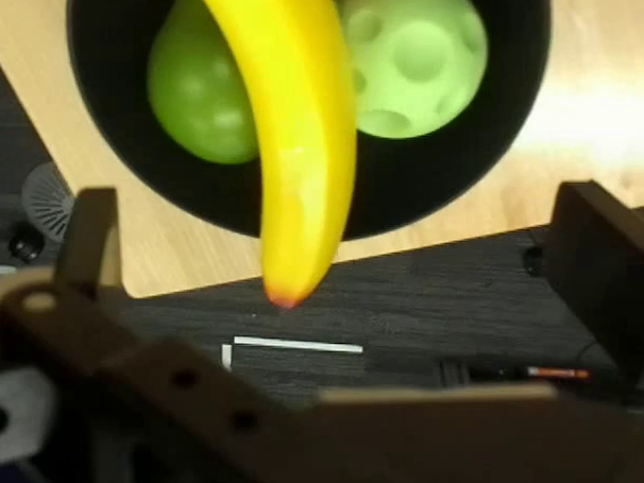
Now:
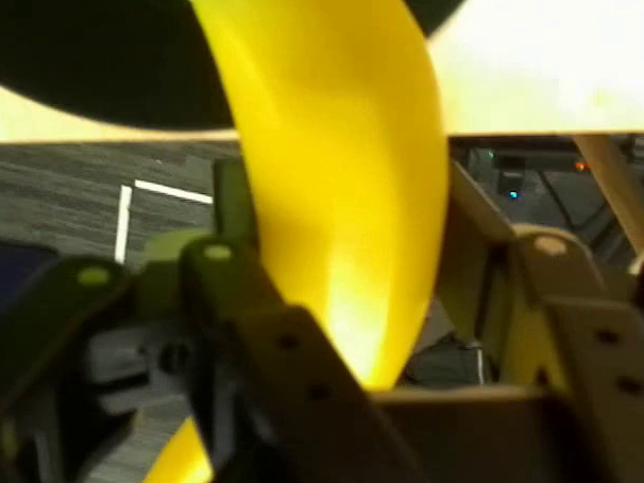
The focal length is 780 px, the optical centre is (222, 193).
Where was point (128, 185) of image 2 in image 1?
[227, 343]
